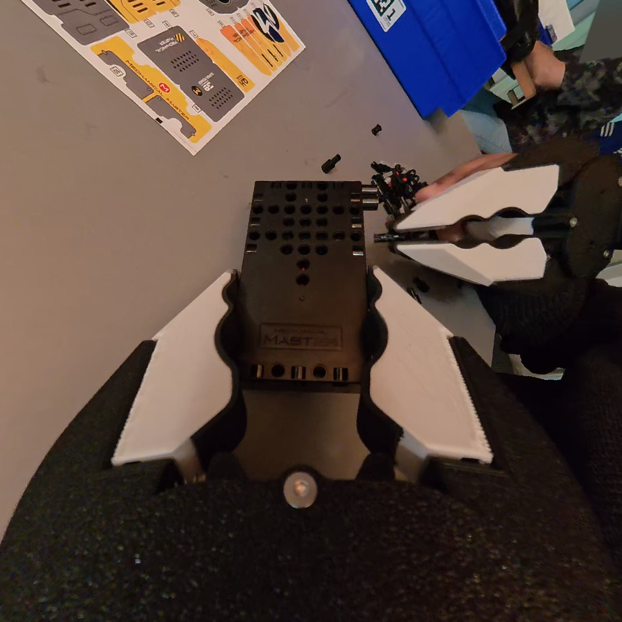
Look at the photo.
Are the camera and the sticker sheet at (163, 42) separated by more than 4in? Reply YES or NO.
YES.
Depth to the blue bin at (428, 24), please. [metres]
0.334m.
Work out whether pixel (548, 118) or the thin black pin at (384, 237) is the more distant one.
Pixel (548, 118).
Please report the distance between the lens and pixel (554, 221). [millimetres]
183mm.
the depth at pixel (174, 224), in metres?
0.140m.
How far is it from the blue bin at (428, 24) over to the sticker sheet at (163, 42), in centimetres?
33.0cm.
